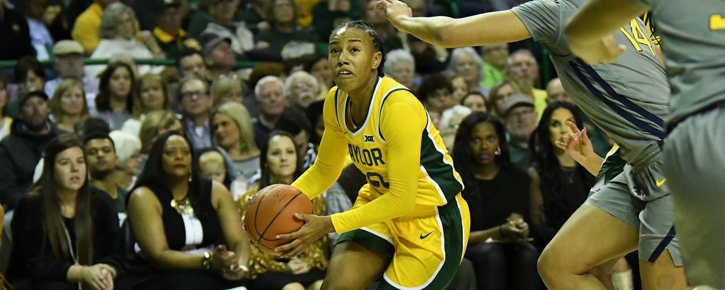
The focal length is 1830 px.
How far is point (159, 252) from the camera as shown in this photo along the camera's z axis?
1165 centimetres

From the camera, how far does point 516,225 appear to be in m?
12.4

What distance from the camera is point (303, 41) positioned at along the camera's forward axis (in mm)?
20219

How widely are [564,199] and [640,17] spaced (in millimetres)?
4263

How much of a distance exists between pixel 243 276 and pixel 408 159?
4277 millimetres

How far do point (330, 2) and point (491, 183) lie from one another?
26.5 ft

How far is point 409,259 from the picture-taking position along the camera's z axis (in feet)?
27.2

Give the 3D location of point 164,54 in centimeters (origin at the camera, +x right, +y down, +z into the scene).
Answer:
(-211, -97, 1944)

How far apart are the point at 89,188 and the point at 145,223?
50 cm

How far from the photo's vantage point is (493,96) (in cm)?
1716

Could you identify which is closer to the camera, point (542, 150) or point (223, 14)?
point (542, 150)

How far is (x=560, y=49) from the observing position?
7414 millimetres

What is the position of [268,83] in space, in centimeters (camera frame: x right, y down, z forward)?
(-83, -54, 1622)

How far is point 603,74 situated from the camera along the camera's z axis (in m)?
7.44

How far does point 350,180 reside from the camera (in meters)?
13.1

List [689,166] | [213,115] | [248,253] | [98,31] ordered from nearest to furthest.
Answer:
[689,166] → [248,253] → [213,115] → [98,31]

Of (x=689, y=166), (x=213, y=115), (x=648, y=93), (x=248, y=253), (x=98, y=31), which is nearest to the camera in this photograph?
(x=689, y=166)

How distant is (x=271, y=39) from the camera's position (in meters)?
20.2

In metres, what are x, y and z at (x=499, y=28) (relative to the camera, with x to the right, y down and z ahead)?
(0.54, -0.46, 7.15)

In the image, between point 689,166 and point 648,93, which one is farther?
point 648,93

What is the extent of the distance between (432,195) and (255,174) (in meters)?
5.75

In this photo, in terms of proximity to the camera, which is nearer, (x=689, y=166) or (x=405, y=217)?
(x=689, y=166)

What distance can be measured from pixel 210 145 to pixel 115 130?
103 cm
